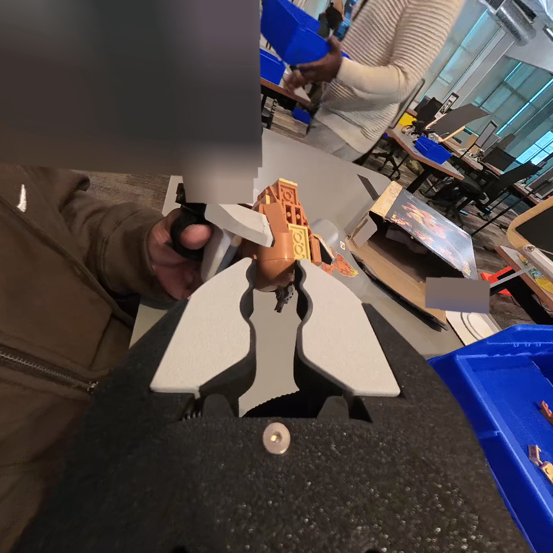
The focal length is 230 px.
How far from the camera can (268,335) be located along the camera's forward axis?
0.303 metres

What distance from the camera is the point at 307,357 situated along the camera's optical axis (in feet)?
0.238

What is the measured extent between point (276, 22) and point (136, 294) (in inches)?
37.41

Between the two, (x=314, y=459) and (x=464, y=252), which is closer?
(x=314, y=459)

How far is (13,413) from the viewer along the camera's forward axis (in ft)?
0.464

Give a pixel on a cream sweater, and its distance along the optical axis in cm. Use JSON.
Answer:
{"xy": [374, 75], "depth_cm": 70.9}

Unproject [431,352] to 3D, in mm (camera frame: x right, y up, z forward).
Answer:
(272, -133, 407)

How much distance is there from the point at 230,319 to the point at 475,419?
0.804 ft

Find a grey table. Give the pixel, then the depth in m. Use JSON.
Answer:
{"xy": [314, 167], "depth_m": 0.698}

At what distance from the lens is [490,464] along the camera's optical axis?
18.7 centimetres

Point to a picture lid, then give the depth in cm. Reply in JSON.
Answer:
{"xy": [419, 233], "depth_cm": 49.6}

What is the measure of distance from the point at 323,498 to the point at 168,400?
0.137ft

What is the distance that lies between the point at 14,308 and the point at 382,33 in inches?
43.73

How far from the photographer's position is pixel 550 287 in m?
1.227

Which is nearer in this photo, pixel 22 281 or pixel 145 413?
pixel 145 413

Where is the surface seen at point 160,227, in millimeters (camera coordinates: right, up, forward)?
(-104, 44, 208)

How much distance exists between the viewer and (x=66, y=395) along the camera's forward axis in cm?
17.2

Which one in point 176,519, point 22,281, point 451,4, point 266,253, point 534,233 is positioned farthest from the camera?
point 451,4

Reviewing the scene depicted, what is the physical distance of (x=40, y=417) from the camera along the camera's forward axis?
156mm

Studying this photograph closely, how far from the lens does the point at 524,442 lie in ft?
0.839
